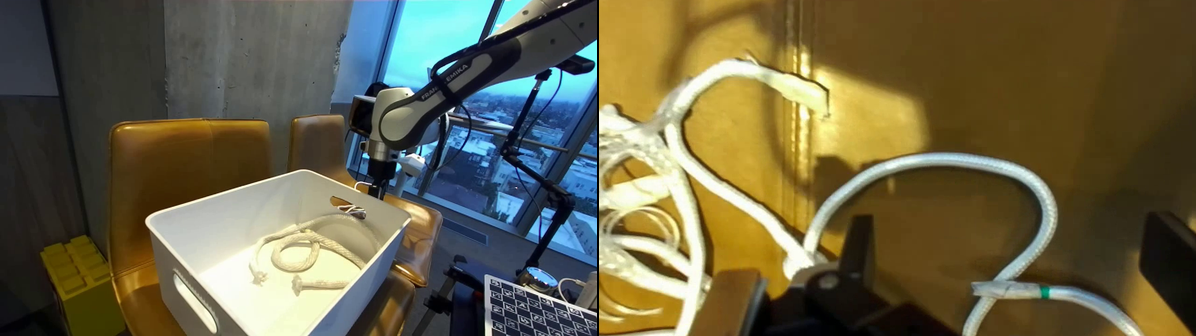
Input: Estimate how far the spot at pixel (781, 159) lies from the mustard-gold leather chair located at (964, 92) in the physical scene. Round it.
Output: 3 in
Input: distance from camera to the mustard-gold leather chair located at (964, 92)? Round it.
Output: 8 in
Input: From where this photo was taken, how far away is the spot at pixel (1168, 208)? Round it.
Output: 8 in
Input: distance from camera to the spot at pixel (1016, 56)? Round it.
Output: 8 in
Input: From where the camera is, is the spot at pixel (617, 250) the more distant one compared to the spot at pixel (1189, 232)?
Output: yes
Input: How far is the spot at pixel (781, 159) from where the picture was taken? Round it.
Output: 9 in
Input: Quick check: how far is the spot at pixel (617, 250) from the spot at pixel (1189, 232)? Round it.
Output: 9 in
